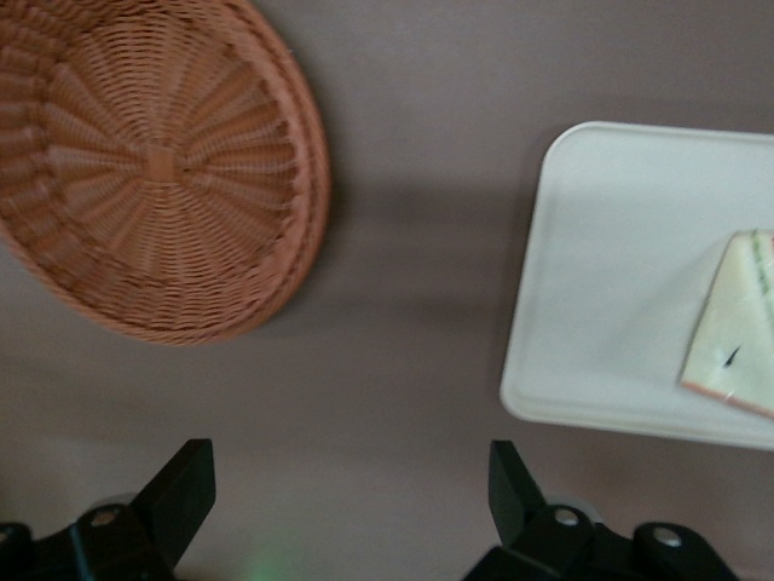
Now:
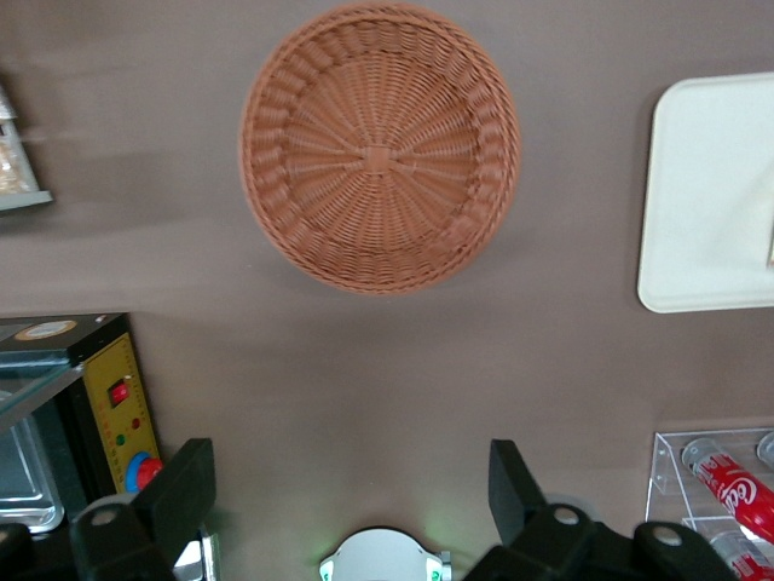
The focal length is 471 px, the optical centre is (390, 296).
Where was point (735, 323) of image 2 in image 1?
[627, 445]
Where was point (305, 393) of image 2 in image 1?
[98, 427]
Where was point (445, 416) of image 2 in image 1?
[261, 483]
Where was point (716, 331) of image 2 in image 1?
[601, 449]
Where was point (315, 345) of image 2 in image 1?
[106, 376]
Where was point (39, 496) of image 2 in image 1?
out of view
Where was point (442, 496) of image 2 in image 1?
[258, 564]
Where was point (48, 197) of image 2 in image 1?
out of view
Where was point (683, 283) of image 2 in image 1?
[564, 387]
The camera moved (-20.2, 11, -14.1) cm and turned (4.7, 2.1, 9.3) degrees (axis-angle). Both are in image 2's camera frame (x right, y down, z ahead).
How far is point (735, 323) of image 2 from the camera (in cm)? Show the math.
Match in image 1: (627, 445)
Lens distortion: small
Without the rotation = (627, 445) rotated by (-4.7, -2.1, -9.3) degrees = (636, 446)
Shift in y = 446 - 323 = 123 px
Pixels from centre = 446 - 296 = 150 px
Depth = (focal length · move down - pixels from centre · move ahead) / shift = (471 · 11 - 150 · (-14.1)) / 123 = (5181 - (-2115)) / 123 = 7296 / 123 = 59.3 cm
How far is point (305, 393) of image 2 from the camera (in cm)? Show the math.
Match in image 1: (98, 427)
Lens distortion: small
Without the rotation = (98, 427) rotated by (-4.7, -2.1, -9.3) degrees = (94, 523)
Shift in x = 94 - 305 = -211 px
Pixels from centre = 94 - 390 = -296 px
Depth = (focal length · move right - pixels from centre · move ahead) / shift = (471 · (-20.2) - (-296) · (-14.1)) / (-211) = (-9514.2 - 4173.6) / (-211) = -13687.8 / (-211) = 64.9 cm
